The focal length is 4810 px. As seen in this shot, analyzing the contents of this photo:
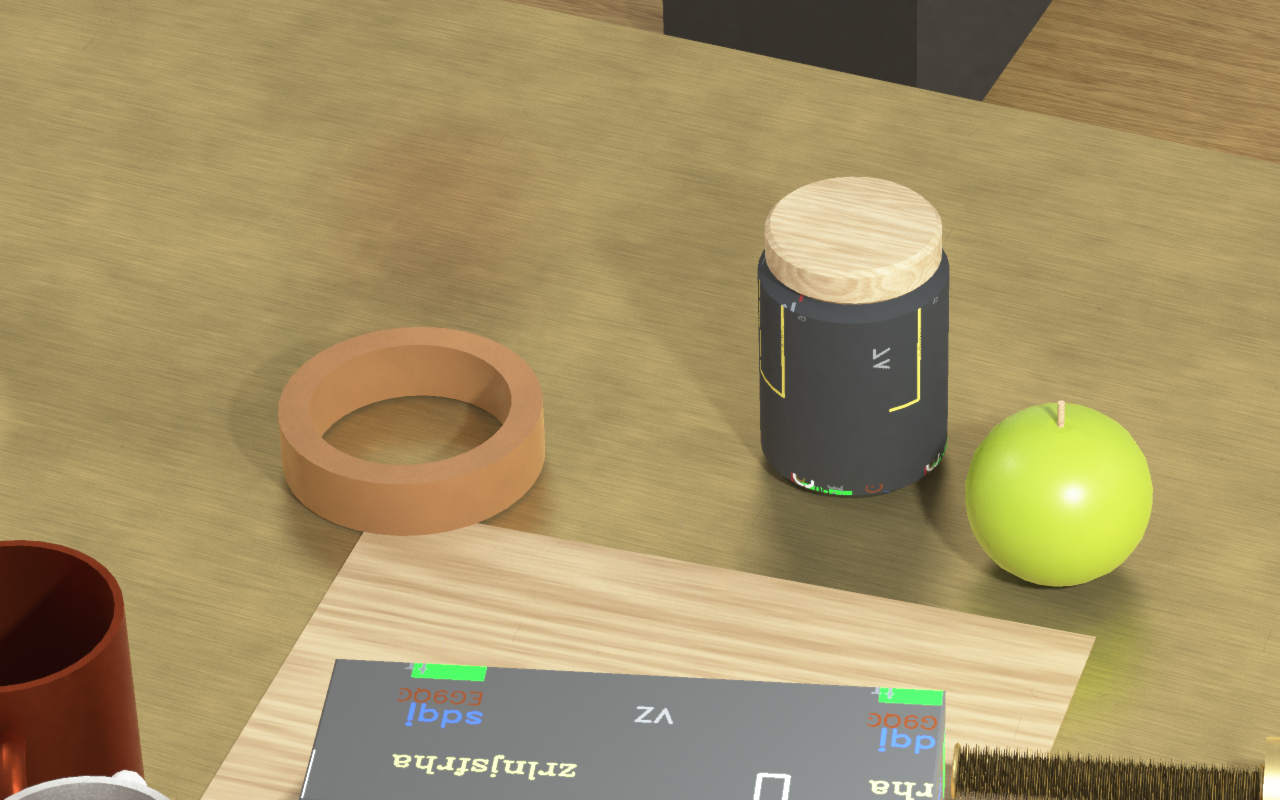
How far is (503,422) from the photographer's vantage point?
183.1cm

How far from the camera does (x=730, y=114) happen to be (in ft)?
6.574

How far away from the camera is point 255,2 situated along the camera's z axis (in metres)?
2.086

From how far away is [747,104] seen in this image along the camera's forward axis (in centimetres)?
200.9

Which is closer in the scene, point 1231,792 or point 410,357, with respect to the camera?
point 1231,792

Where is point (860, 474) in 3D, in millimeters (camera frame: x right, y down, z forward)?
(81, 27, 1776)

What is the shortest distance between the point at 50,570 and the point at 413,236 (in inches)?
14.50

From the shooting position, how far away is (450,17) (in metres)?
2.072

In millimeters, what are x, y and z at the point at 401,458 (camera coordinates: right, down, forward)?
(-90, 22, 1818)

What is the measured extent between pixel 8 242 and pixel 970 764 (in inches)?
20.38

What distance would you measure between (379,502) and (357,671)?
0.391m

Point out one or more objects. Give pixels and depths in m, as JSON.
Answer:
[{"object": "jar", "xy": [853, 337], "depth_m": 1.739}]

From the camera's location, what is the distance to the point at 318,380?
1.817 metres

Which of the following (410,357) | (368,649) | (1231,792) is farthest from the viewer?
(410,357)

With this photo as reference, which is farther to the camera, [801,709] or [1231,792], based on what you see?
[1231,792]

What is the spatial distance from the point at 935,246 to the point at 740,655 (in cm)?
16.5

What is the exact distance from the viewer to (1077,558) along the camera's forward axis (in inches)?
67.43

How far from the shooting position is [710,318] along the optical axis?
1.886 meters
